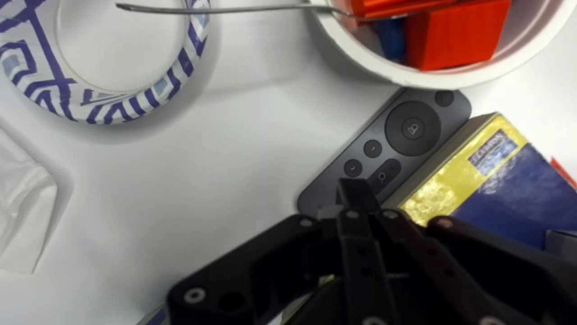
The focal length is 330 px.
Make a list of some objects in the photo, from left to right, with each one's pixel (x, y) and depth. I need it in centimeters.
- white tissue: [28, 192], 23.8 cm
- patterned paper plate: [31, 58], 22.7 cm
- white bowl: [93, 62], 24.7 cm
- blue block: [391, 32], 20.5 cm
- gray remote control: [414, 123], 23.6 cm
- orange block: [469, 32], 17.2 cm
- blue and yellow box: [487, 176], 19.7 cm
- white bowl: [530, 25], 18.9 cm

